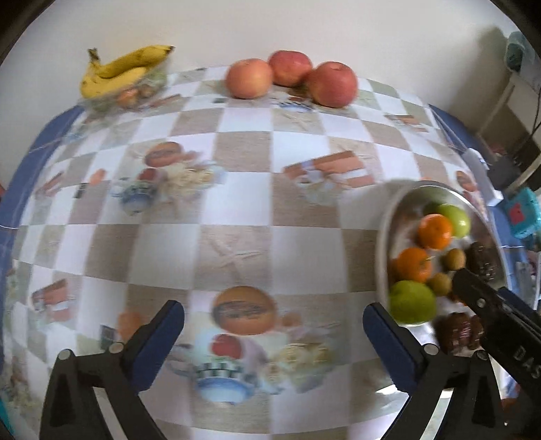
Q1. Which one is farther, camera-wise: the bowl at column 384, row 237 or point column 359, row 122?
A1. point column 359, row 122

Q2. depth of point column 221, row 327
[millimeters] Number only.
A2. 149

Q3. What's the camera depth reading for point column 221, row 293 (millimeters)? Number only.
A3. 162

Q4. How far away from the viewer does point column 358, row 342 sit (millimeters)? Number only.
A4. 146

